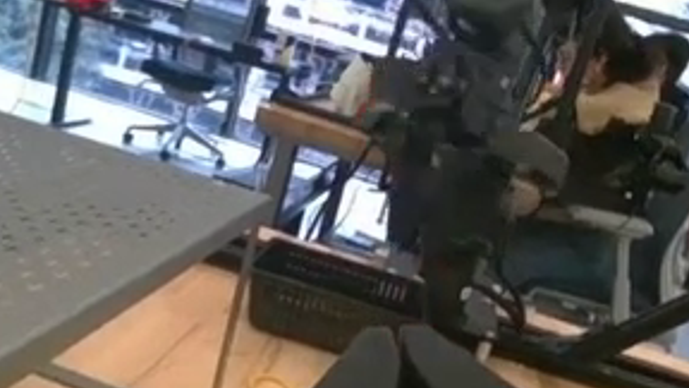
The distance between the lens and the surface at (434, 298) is 28 in.
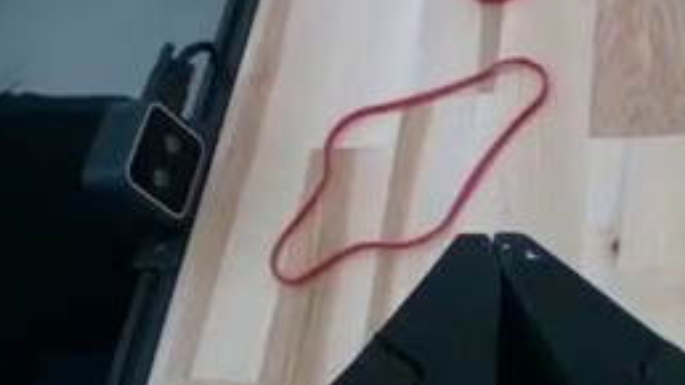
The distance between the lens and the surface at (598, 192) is 14 in.
